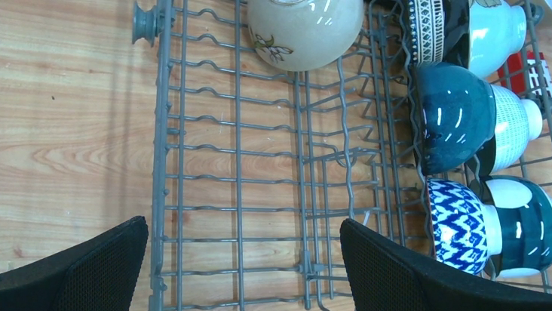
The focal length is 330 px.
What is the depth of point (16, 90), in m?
0.275
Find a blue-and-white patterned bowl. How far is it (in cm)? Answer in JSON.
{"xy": [458, 226], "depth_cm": 29.1}
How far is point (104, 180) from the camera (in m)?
0.286
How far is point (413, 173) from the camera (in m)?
0.407
